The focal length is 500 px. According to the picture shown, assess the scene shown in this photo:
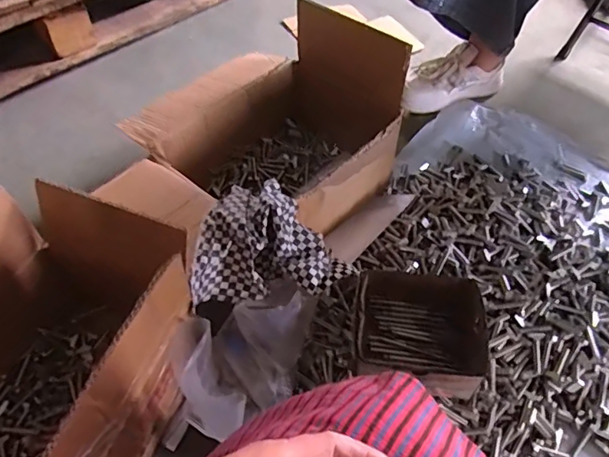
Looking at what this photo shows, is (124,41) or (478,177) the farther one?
(124,41)

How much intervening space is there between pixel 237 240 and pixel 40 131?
685 millimetres

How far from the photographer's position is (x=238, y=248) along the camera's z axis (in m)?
0.64

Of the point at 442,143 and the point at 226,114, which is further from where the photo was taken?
the point at 442,143

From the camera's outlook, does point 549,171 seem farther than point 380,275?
Yes

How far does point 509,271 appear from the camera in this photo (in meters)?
0.77

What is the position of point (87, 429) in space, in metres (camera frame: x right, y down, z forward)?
(-0.205, 0.190, 0.475)

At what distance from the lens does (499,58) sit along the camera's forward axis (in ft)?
3.44

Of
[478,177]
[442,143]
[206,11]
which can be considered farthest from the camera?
[206,11]

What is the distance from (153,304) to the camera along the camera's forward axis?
1.720ft

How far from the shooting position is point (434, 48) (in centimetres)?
128.7

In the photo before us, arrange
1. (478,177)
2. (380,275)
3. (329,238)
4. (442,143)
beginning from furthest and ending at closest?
(442,143) → (478,177) → (329,238) → (380,275)

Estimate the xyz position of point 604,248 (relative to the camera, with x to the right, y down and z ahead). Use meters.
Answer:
(0.534, 0.036, 0.895)

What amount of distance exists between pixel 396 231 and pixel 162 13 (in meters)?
0.88

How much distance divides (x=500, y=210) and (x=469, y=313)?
26.9 centimetres

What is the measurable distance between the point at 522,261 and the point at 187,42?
94.6cm

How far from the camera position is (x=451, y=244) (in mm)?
782

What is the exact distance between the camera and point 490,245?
79.4 cm

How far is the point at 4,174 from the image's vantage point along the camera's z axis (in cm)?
101.5

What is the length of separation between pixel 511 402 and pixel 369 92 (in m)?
0.60

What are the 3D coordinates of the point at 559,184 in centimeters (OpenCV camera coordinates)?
(50.3, -8.7, 99.0)

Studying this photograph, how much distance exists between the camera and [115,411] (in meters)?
0.52

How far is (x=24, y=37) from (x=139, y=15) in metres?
0.29
